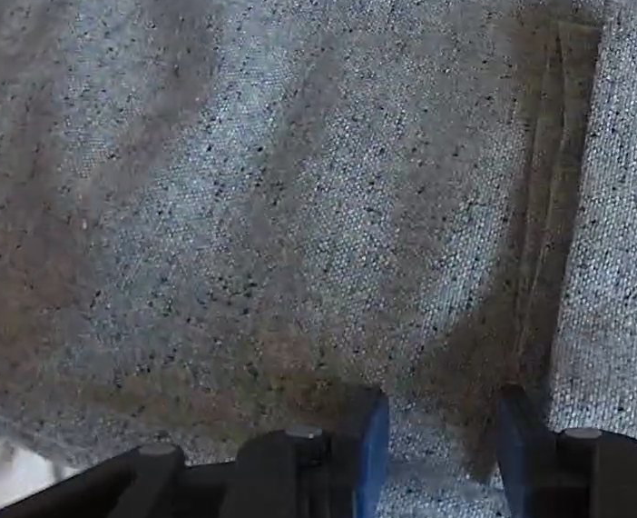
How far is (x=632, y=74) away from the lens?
178mm

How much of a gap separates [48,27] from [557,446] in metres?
0.232

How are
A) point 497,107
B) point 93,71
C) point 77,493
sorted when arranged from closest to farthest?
point 77,493 < point 497,107 < point 93,71

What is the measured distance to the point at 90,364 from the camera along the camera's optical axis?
0.586 feet

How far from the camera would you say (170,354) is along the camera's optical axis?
17.6 cm

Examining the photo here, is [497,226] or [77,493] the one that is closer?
[77,493]

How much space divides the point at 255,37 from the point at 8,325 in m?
0.121

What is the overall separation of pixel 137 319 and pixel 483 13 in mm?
143

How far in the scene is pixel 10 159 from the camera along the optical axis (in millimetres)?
214

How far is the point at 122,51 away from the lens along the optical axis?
22.8 centimetres

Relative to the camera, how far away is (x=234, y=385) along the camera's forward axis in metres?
0.171

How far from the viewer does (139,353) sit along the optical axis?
0.177 metres

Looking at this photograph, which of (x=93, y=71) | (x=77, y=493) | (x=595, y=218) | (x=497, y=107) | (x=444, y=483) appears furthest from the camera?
(x=93, y=71)

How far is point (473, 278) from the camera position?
171 millimetres

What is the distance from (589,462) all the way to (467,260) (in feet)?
0.289

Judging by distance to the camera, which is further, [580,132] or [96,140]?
[96,140]

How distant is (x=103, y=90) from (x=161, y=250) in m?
0.070

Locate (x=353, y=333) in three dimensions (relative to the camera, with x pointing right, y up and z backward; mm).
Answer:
(9, -19, -170)

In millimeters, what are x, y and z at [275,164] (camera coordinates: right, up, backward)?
(-13, 28, -198)

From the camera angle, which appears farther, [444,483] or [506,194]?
[506,194]

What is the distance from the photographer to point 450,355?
16.5 centimetres

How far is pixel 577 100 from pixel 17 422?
7.34 inches

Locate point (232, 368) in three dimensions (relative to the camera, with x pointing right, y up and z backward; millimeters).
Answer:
(-22, -28, -172)
